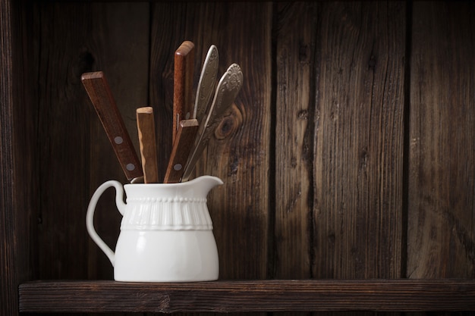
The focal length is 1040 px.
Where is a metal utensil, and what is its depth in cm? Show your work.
Position in the image: (215, 114)
Opposite edges: (181, 180), (237, 65)
Span in the image = √((237 - 181)² + (180 - 65)²) = 128 px
Real span ≈ 13.1 cm
Distance = focal length · real span / span in the image = 1040 · 13.1 / 128 = 106.4 cm
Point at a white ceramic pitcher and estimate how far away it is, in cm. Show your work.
Position in the image: (162, 232)
Opposite edges: (86, 218), (215, 241)
Span in the image = √((215 - 86)² + (241 - 218)²) = 131 px
Real span ≈ 13.2 cm
Distance = focal length · real span / span in the image = 1040 · 13.2 / 131 = 104.8 cm
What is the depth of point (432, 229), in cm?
117.2
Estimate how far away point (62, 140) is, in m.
1.172
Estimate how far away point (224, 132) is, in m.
1.177
